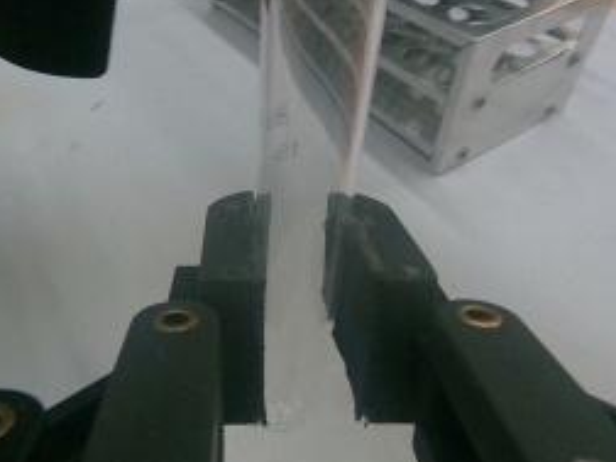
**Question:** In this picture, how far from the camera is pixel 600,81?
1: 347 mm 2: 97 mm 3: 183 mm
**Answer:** 1

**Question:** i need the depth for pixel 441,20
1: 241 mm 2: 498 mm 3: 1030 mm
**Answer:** 1

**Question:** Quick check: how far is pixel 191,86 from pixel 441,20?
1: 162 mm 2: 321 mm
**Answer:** 1

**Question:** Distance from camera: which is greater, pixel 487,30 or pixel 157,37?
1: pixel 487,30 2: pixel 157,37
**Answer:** 2

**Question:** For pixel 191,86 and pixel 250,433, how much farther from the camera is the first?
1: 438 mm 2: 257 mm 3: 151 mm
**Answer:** 3

